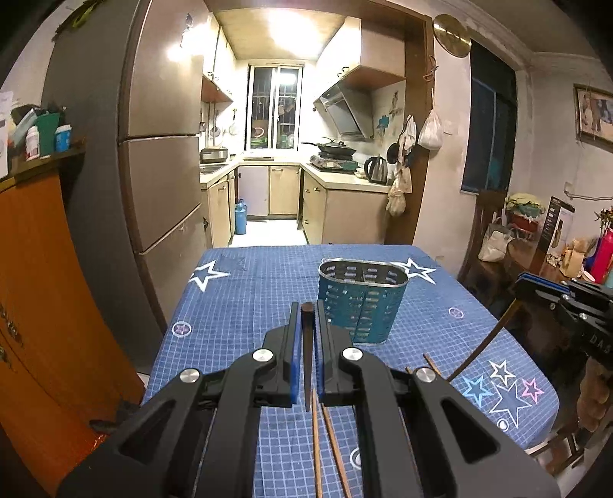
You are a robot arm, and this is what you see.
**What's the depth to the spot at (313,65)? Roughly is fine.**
2.58 m.

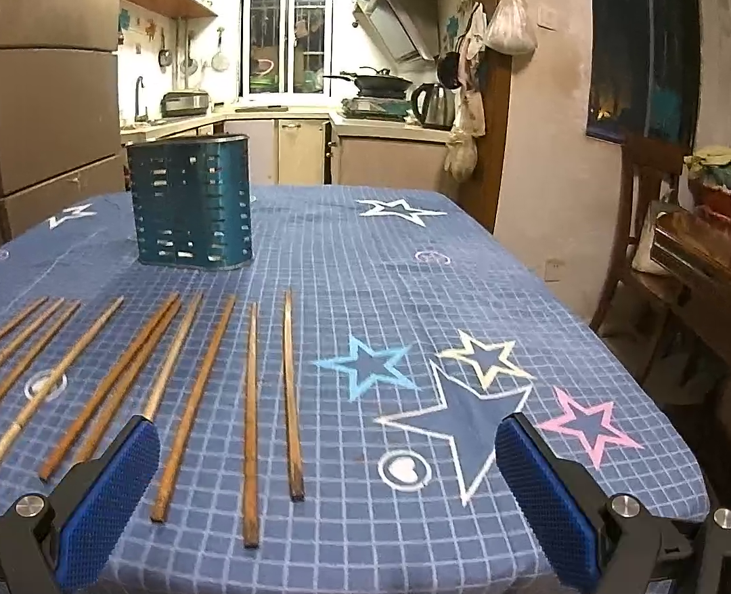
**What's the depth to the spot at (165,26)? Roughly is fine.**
2.47 m.

